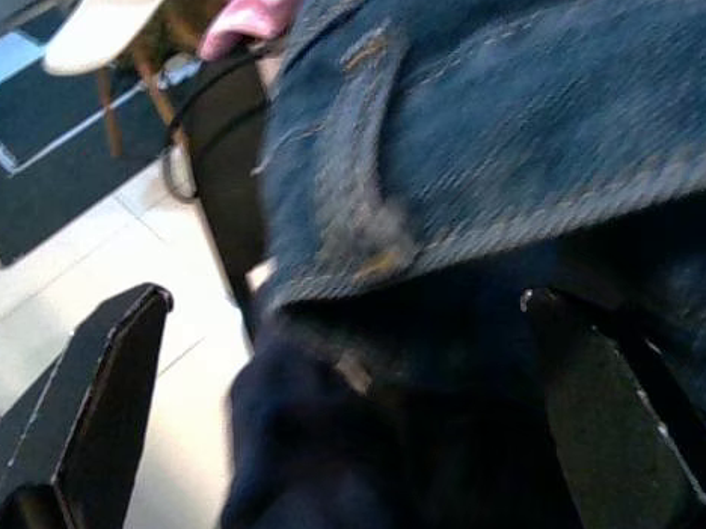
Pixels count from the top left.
<question>If you stretched a string from the spot at pixel (448, 235) straight to the spot at pixel (364, 270), how long would it be?</question>
<answer>16 mm</answer>
<question>Give an estimate of the distance between the spot at pixel (2, 502) and the spot at pixel (574, 222).</question>
<answer>82 mm</answer>
<question>Find the distance between the spot at pixel (448, 235) and the camera.</question>
<answer>102 mm</answer>
<question>Which object has the greater depth, the spot at pixel (2, 502) or the spot at pixel (574, 222)?</question>
<answer>the spot at pixel (574, 222)</answer>
<question>Which is further off, the spot at pixel (664, 326) or the spot at pixel (33, 395)?</question>
<answer>the spot at pixel (664, 326)</answer>
